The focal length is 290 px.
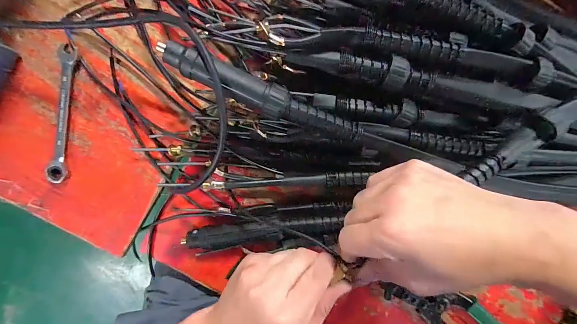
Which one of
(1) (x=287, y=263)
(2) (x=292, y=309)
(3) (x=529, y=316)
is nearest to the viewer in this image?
(2) (x=292, y=309)

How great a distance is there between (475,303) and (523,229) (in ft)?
0.827

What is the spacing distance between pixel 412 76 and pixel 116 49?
316 millimetres

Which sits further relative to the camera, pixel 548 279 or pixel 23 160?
pixel 23 160

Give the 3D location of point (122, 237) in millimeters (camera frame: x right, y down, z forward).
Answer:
(-199, 90, 348)

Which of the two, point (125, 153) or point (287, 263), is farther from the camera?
point (125, 153)

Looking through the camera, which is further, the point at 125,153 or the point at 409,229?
the point at 125,153

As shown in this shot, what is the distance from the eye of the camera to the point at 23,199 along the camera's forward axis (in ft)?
1.101

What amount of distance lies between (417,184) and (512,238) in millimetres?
63

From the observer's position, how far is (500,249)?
0.601 ft

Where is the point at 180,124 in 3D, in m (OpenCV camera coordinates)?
(-0.126, -0.044, 0.340)

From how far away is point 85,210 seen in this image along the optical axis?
0.347m

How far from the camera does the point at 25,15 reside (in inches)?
12.43

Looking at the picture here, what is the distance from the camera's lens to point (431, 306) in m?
0.363

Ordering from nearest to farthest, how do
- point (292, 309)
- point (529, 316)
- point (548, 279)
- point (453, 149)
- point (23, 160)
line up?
point (548, 279) < point (292, 309) < point (453, 149) < point (23, 160) < point (529, 316)

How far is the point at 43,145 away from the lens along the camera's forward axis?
0.333 meters

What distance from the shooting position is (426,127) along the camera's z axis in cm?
29.3

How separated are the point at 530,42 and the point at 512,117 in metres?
0.070

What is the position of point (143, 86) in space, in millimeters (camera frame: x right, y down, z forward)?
(-166, -87, 334)

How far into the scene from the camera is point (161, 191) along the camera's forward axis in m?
0.350

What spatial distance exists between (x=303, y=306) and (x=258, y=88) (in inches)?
7.19

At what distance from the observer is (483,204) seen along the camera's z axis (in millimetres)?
197

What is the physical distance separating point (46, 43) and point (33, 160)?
0.436ft
